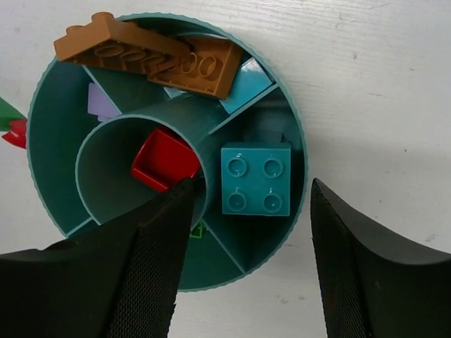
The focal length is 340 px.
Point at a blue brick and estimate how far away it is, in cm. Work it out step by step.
Position in the image: (256, 170)
Endpoints: (255, 144), (255, 214)
Span in pixels = 214 - 144 = 70 px
True span ≈ 3.3 cm
Distance = focal length × true span / span in pixels = 340 × 3.3 / 70 = 16.0 cm
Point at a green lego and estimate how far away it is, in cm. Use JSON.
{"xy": [3, 113], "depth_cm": 26.2}
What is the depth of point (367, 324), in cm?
6.9
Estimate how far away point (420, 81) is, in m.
0.239
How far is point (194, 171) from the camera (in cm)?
18.2
